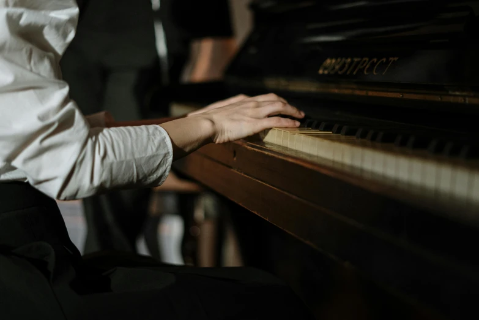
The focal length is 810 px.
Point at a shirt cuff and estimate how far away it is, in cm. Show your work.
Location: (167, 154)
Endpoints: (162, 184), (166, 130)
Apparent size = sqrt((166 - 162)**2 + (184 - 130)**2) = 54 px
Real size ~ 10.5 cm
Distance = focal length * real size / apparent size = 810 * 10.5 / 54 = 157.5 cm
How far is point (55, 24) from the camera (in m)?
1.534
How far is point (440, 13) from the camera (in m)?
1.782
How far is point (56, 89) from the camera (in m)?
1.475
